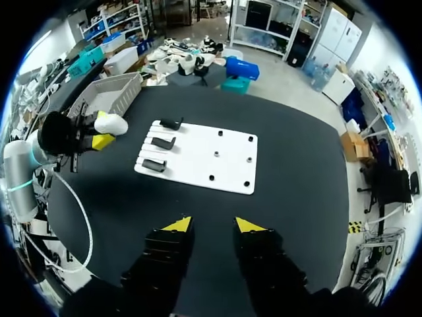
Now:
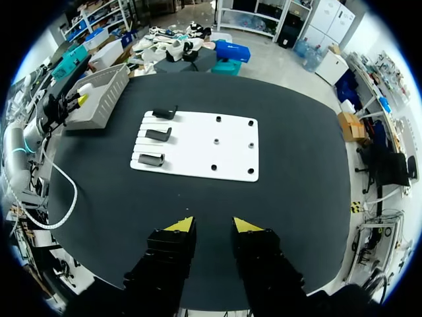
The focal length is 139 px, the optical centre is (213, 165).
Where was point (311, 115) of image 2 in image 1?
[312, 133]
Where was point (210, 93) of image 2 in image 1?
[215, 108]
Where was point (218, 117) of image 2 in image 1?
[220, 132]
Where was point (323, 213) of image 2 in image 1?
[319, 230]
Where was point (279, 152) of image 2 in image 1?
[277, 167]
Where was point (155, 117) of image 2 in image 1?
[162, 127]
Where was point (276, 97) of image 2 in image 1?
[278, 115]
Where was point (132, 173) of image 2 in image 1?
[135, 176]
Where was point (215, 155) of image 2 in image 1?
[214, 166]
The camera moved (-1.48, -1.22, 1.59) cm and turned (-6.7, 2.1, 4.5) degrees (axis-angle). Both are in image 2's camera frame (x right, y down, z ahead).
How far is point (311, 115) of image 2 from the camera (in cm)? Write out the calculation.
Match in image 1: (312, 133)
Lens distortion: too large to triangulate
Depth: about 36.3 cm
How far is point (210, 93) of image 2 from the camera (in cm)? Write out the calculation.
Match in image 1: (215, 108)
Lens distortion: too large to triangulate
Depth: about 36.0 cm
